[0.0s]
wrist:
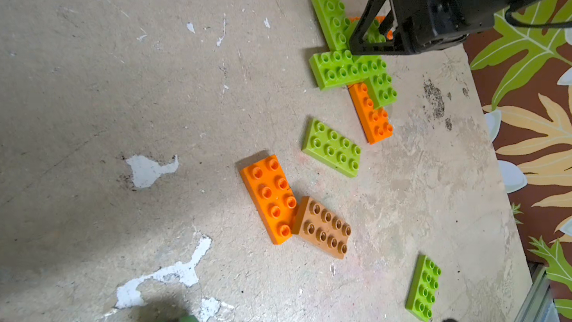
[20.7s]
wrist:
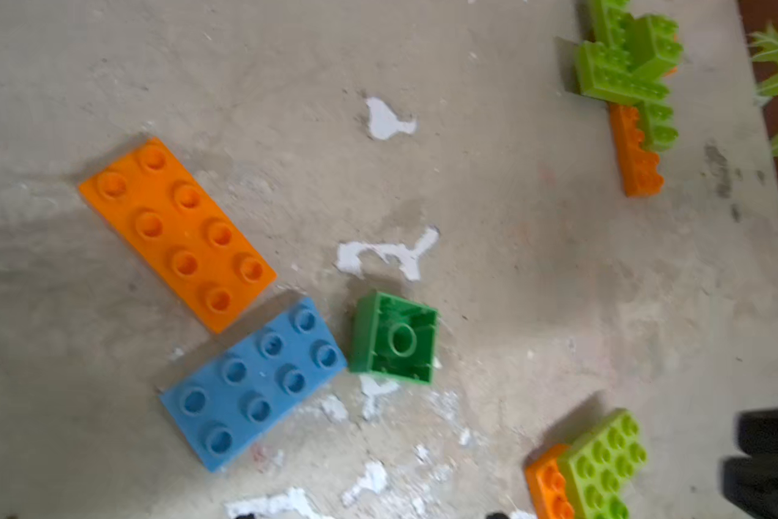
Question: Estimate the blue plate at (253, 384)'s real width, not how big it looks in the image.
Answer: 31 millimetres

